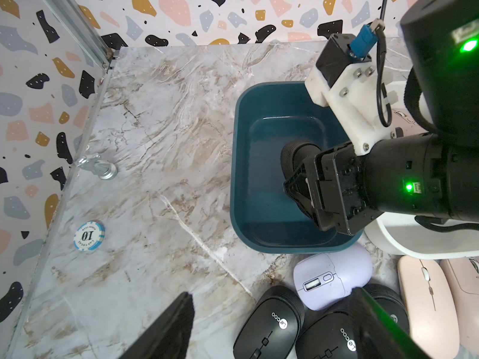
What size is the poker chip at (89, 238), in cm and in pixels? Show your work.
True span: about 4.2 cm
Opposite edges: (89, 221), (89, 251)
Span in pixels = 251 - 221 = 30 px
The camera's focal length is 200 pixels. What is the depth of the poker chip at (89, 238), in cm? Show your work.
Depth = focal length * true span / span in pixels = 200 * 4.2 / 30 = 28.0 cm
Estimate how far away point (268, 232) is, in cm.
29.1
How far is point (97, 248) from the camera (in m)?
0.295
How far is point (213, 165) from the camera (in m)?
0.339
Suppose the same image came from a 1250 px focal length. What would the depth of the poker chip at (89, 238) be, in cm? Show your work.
Depth = focal length * true span / span in pixels = 1250 * 4.2 / 30 = 175.0 cm
